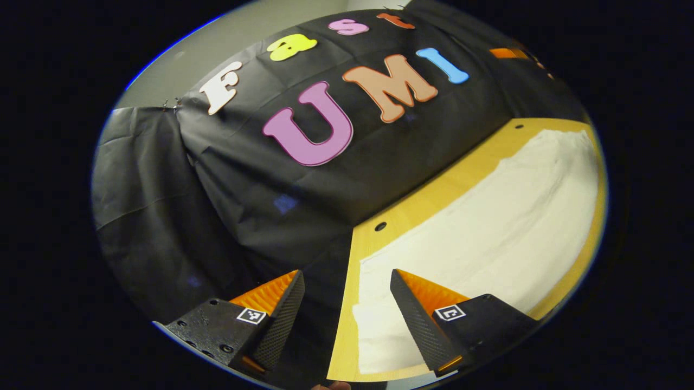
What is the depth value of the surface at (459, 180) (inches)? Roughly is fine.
21

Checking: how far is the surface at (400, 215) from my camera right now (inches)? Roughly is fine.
24

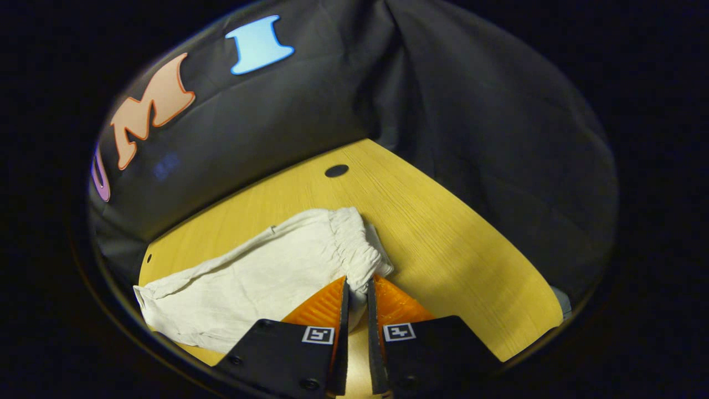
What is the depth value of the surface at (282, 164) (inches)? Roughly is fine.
19

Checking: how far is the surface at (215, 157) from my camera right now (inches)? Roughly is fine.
14

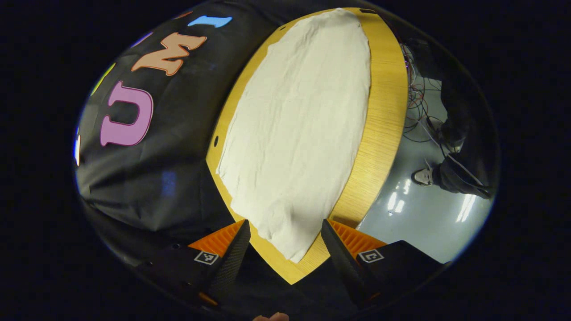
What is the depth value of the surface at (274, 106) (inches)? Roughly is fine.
10

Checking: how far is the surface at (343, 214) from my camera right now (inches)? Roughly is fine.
5

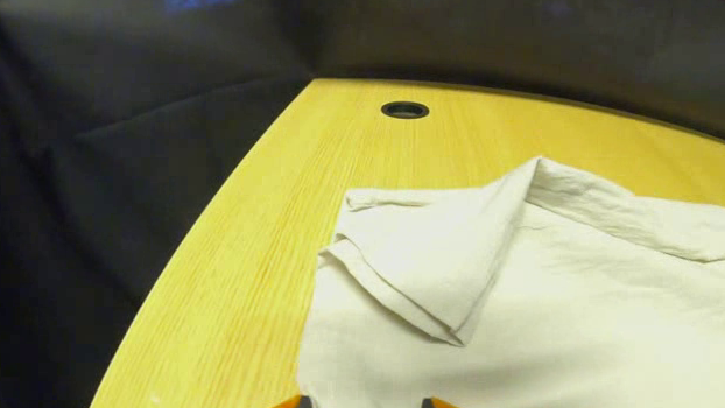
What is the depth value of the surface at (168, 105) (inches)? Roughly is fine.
17

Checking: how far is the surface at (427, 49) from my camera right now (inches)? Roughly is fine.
17

